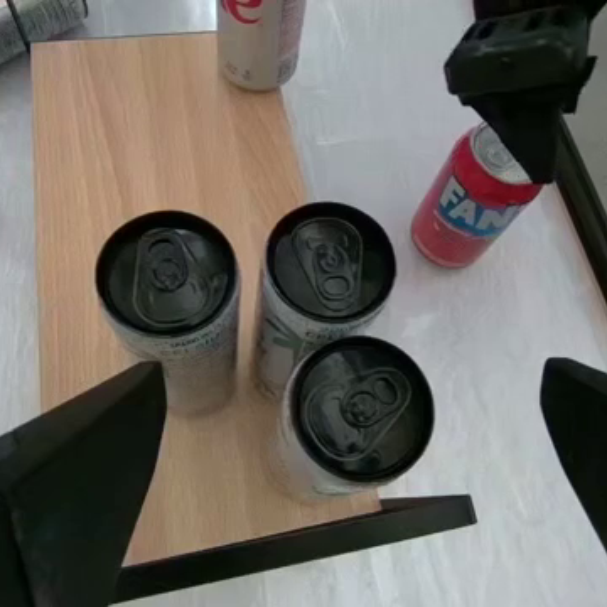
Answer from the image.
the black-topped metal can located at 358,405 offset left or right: 0.01 metres to the right
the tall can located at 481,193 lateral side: Right
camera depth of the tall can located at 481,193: 0.36 metres
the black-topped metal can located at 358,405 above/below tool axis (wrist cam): 0.05 metres down
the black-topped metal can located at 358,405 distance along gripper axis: 0.08 metres
